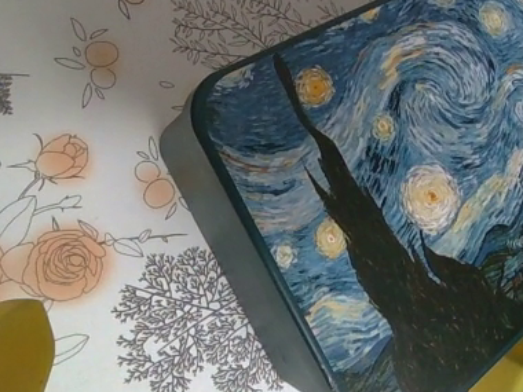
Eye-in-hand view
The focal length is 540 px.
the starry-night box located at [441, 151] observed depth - 18.6 cm
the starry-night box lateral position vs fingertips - 4.4 cm to the right
